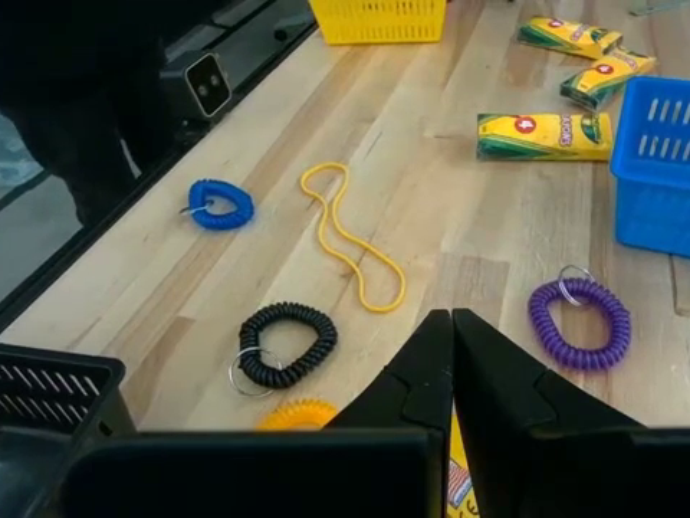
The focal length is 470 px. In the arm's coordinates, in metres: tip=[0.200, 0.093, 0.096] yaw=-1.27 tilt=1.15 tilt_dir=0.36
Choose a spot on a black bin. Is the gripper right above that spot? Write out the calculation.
Black bin: pixel (29, 387)
Spot straight below the gripper: (478, 500)
Gap right in the picture ≈ -0.194 m
Gap up in the picture ≈ 0.038 m
Picture right, in the arm's axes = (cos(yaw), sin(yaw)) = (cos(-1.27), sin(-1.27)) = (0.296, -0.955)
Picture up, in the arm's axes = (-sin(yaw), cos(yaw)) = (0.955, 0.296)
Move = gap right × picture right + gap up × picture up = -0.194 × (0.296, -0.955) + 0.038 × (0.955, 0.296) = (-0.021, 0.197) m
New position = tip + move = (0.200, 0.093) + (-0.021, 0.197) = (0.179, 0.290) m
Distance to move = √((-0.021)² + 0.197²) = 0.198 m
Lined up (within 0.02 m)? 0.198 ≥ 0.02, so no
